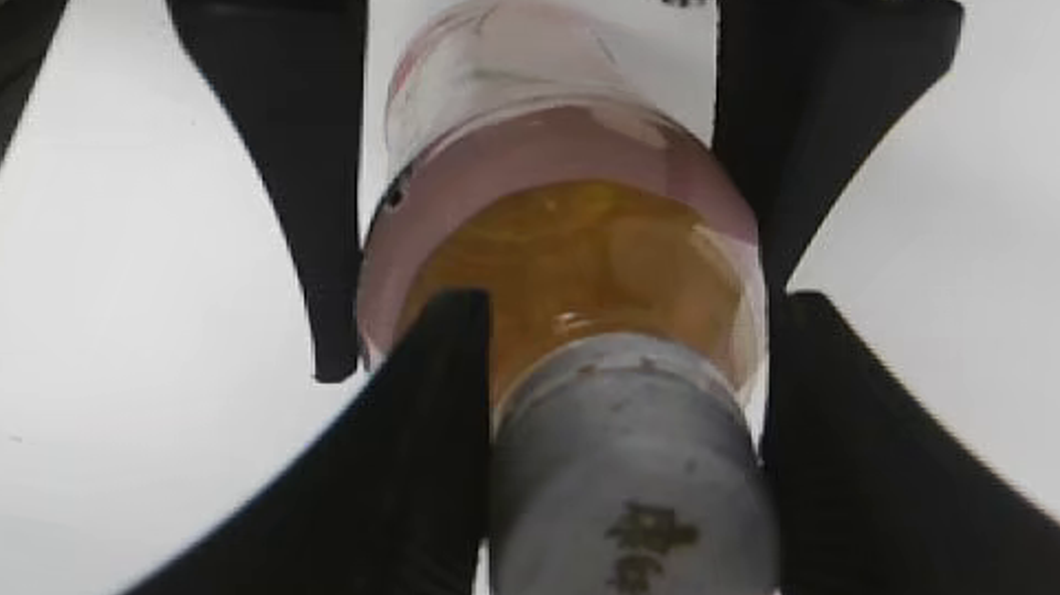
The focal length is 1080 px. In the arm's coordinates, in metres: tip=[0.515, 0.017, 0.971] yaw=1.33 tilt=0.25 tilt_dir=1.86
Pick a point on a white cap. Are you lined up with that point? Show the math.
White cap: at (635, 560)
Going straight down, the gripper lands at: (633, 383)
Offset right in the image ≈ -0.006 m
Offset up in the image ≈ -0.004 m
Image right, in the arm's axes = (cos(yaw), sin(yaw)) = (cos(1.33), sin(1.33)) = (0.238, 0.971)
Image up, in the arm's axes = (-sin(yaw), cos(yaw)) = (-0.971, 0.238)
Move = offset right × image right + offset up × image up = -0.006 × (0.238, 0.971) + (-0.004) × (-0.971, 0.238) = (0.002, -0.007) m
Goal = tip + move = (0.515, 0.017) + (0.002, -0.007) = (0.517, 0.010) m
Length of the move = √(0.002² + (-0.007)²) = 0.007 m
Lined up (within 0.02 m)? 0.007 < 0.02, so yes
